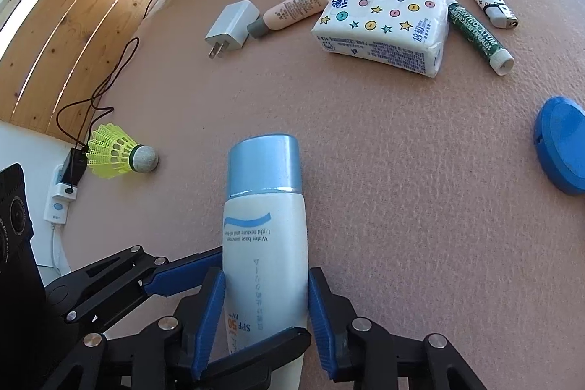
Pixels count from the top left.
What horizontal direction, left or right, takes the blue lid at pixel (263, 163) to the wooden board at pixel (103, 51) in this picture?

left

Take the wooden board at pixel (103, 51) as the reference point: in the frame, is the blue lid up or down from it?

down

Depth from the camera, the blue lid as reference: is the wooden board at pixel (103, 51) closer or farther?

farther

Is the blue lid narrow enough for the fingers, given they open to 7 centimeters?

Yes

